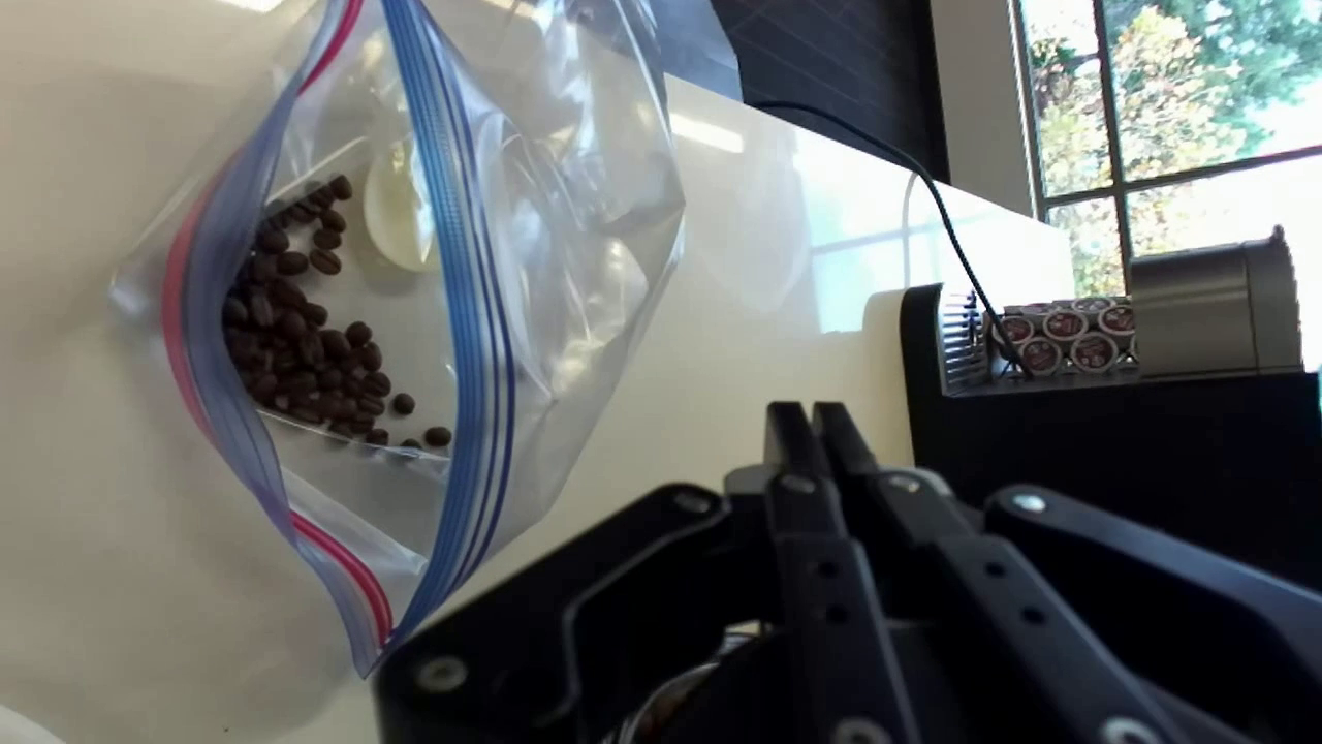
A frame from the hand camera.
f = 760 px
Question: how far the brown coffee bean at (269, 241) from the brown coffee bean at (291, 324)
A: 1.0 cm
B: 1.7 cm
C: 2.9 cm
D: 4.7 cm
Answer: C

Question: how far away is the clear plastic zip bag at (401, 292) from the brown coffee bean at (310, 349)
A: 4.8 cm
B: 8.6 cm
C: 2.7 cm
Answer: A

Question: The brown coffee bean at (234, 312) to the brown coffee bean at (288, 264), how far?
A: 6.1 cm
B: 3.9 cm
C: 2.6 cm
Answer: C

